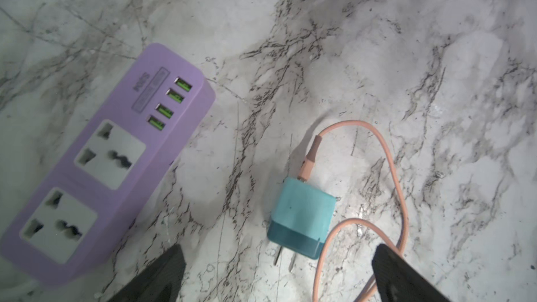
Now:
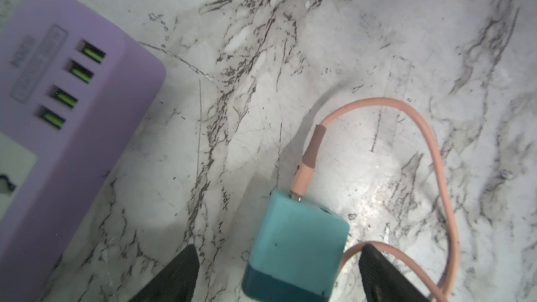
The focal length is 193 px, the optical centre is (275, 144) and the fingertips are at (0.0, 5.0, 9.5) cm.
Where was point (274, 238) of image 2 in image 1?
[289, 203]
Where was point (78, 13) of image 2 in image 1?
[177, 61]
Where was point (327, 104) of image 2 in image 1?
[322, 122]
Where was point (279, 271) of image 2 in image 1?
[292, 224]
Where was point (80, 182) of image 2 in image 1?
[161, 165]
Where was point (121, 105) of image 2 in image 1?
[193, 117]
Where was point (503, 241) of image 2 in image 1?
[438, 219]
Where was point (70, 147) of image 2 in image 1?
[166, 141]
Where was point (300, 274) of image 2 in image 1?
[305, 227]
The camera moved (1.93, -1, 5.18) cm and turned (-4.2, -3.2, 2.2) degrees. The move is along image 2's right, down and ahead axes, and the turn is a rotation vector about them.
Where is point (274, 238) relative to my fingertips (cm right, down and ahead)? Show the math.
Match in image 1: (289, 203)
Lens distortion: small
Corrected for the turn = (289, 203) rotated by (4.2, 3.2, -2.2) degrees = (301, 187)
Parallax in y = 187 - 238 = -51 px
Pixels from centre = 187 - 144 = 43 px
Depth = (focal length * move down - pixels from centre * move ahead) / parallax = (193 * (-1) - 43 * 5.18) / (-51) = (-193 - 222.74) / (-51) = -415.74 / (-51) = 8.2 cm
Right of the camera ~ 0.0 cm
Down from the camera ~ 3.7 cm
Offset = (right, down, depth) - fingertips = (0.0, 3.7, 8.2) - (0.0, 5.0, 9.5) = (0.0, -1.3, -1.3) cm
Between the fingers? no
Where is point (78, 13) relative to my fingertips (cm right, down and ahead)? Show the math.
Match in image 1: (177, 61)
Lens distortion: small
Corrected for the turn = (177, 61) rotated by (4.2, 3.2, -2.2) degrees = (184, 50)
Parallax in x = 184 - 78 = 106 px
Pixels from centre = 184 - 275 = -91 px
Depth = (focal length * move right - pixels from centre * move ahead) / parallax = (193 * 1.93 - (-91) * 5.18) / 106 = (372.49 - (-471.38)) / 106 = 843.87 / 106 = 8.0 cm
Right of the camera ~ -8.2 cm
Down from the camera ~ -5.1 cm
Offset = (right, down, depth) - fingertips = (-8.2, -5.1, 8.0) - (0.0, 5.0, 9.5) = (-8.2, -10.1, -1.5) cm
Between the fingers? no
